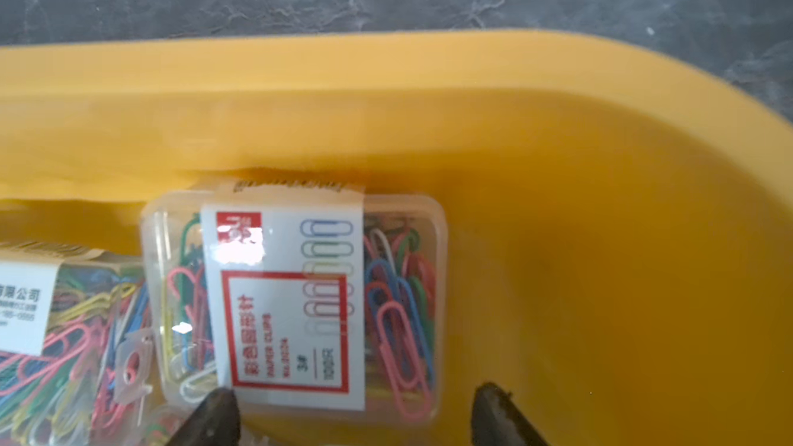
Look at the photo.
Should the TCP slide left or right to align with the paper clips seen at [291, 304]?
Left
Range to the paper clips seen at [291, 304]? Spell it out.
Ten centimetres
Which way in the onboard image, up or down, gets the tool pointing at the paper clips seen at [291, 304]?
Up
